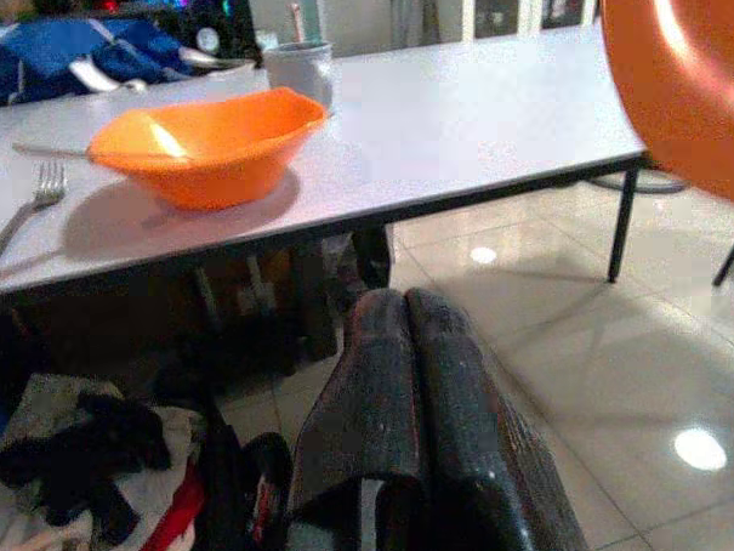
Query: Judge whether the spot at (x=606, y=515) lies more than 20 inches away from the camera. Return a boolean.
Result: True
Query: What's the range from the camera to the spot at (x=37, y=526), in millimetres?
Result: 627 millimetres.
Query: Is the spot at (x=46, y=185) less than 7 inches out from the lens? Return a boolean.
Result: False
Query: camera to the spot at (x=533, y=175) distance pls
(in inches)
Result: 15.1 inches.
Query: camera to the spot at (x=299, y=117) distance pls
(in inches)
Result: 16.4 inches.
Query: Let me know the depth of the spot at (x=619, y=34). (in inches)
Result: 8.1 inches.
